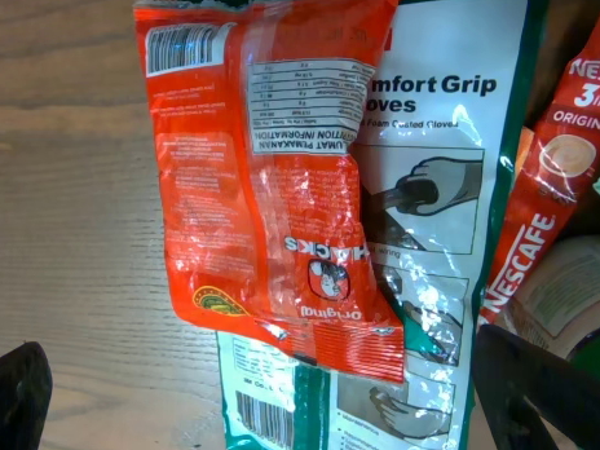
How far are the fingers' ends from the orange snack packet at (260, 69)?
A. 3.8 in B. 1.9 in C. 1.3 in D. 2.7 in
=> A
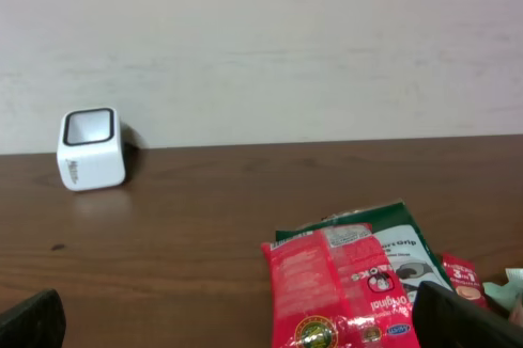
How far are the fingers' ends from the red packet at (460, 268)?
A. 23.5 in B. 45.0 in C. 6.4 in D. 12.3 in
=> D
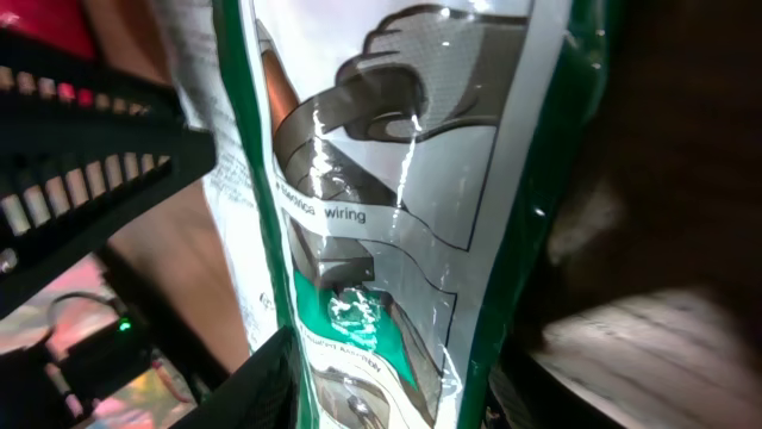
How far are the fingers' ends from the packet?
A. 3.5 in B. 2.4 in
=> B
